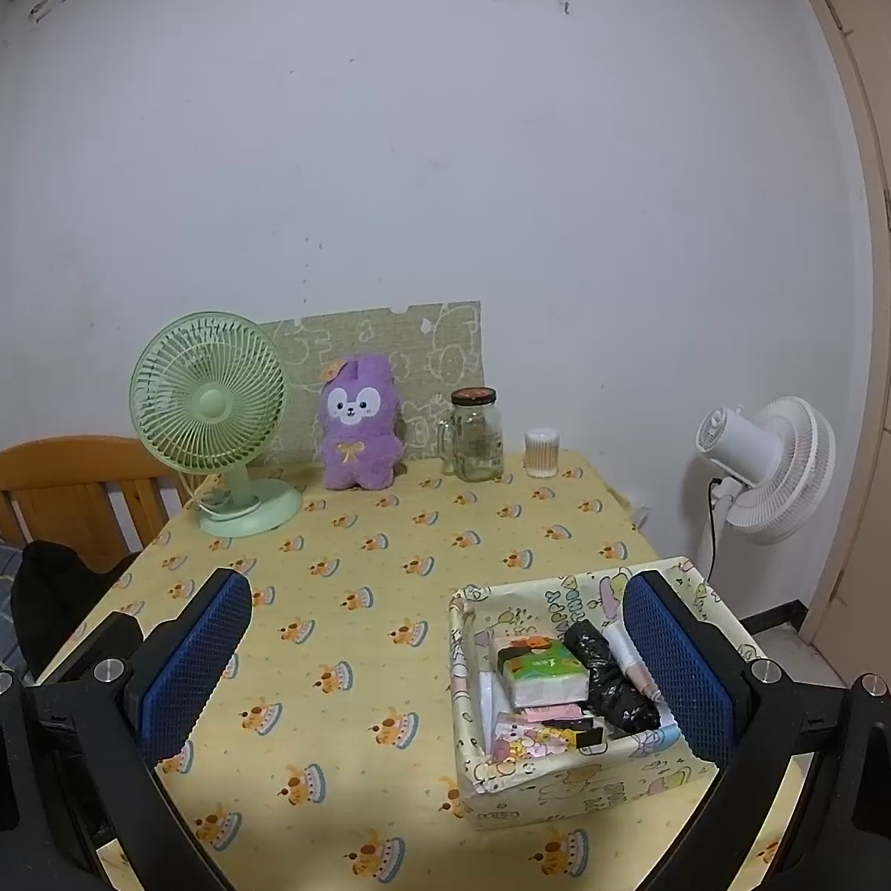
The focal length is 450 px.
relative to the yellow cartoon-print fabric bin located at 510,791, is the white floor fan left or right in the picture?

right

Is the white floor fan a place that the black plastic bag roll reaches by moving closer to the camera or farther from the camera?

farther

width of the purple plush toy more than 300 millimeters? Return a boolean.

false

